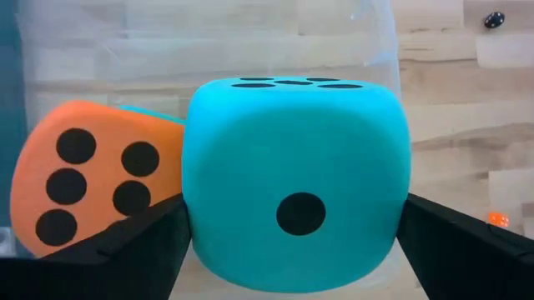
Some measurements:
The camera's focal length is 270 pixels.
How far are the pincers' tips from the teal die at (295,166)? 1.0 in, roughly.
